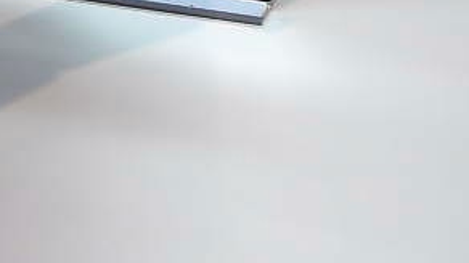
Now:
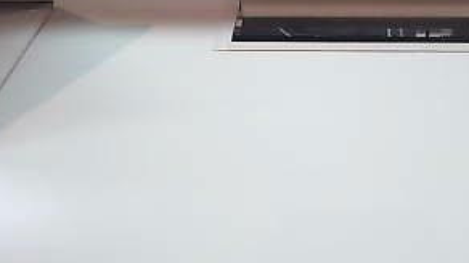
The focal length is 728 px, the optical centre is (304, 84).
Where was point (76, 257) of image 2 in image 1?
[387, 127]
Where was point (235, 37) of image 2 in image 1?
out of view
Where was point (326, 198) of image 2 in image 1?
out of view
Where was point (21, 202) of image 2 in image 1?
[332, 64]
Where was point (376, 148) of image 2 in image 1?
out of view
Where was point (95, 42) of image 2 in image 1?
out of view
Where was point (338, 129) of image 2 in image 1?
out of view
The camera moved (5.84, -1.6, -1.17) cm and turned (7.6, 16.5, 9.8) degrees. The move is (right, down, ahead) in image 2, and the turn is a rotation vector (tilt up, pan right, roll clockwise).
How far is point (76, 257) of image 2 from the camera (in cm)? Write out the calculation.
Match in image 1: (387, 127)
Lens distortion: small
With the camera's turn undone = (387, 127) rotated by (-7.6, -16.5, -9.8) degrees = (191, 229)
Parallax in x = 191 - 76 = 115 px
Pixels from centre = 191 - 304 = -113 px
Depth = (focal length * move right - pixels from centre * move ahead) / parallax = (728 * 5.84 - (-113) * (-1.17)) / 115 = (4251.52 - 132.21) / 115 = 4119.31 / 115 = 35.8 cm
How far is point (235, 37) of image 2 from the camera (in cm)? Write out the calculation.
Match in image 1: out of view, so can't triangulate
Depth ~ 61.2 cm
